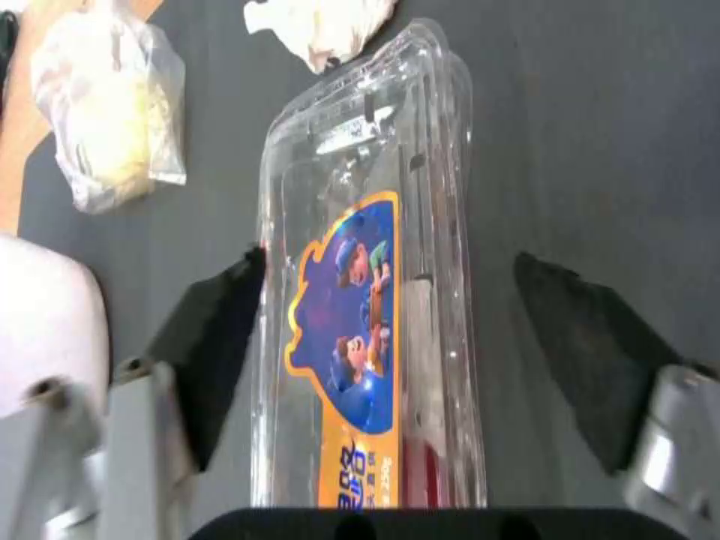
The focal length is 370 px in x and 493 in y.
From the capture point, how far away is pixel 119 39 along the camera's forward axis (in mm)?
253

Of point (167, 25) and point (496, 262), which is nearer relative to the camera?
point (496, 262)

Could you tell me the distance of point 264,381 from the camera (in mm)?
203

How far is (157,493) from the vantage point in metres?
0.062

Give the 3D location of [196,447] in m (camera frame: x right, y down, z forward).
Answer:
(-0.039, 0.032, 0.085)

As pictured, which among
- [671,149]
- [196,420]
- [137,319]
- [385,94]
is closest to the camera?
[196,420]

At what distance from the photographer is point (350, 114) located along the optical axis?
19.2 centimetres

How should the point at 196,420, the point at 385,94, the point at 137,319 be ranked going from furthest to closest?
the point at 137,319
the point at 385,94
the point at 196,420

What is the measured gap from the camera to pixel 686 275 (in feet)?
0.395

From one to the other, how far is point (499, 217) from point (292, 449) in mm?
131

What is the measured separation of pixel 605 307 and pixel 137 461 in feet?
0.360

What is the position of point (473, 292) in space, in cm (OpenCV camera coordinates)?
(4.8, 0.8, 15.4)

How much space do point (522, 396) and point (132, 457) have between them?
0.423 feet

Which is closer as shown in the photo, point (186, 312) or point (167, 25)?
point (186, 312)

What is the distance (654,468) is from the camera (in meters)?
0.074

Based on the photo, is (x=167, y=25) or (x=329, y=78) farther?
(x=167, y=25)

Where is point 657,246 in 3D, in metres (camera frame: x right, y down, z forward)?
(0.103, -0.006, 0.125)

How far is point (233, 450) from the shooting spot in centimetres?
21.1

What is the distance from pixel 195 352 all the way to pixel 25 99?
64.7cm

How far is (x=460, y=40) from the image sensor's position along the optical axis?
171 millimetres

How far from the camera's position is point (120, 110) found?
25.4 centimetres

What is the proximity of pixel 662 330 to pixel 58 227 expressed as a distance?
1.673ft

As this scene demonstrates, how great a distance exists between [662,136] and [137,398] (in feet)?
0.560
